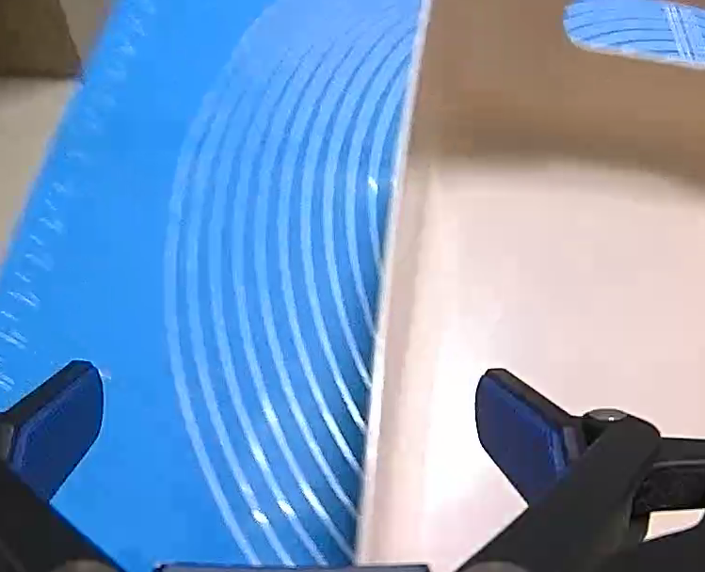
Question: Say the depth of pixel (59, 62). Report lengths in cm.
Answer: I'd estimate 94.2 centimeters.

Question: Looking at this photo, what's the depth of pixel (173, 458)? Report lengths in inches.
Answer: Roughly 9.9 inches from the viewpoint.

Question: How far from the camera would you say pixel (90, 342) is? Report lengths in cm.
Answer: 27.4 centimeters from the camera.

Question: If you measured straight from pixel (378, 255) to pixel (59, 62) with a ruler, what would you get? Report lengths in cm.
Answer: Straight line: 84.4 centimeters.

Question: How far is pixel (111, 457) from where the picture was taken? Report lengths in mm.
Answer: Pixel (111, 457) sits about 251 millimeters away.

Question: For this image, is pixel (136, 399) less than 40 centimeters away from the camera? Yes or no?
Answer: Yes.

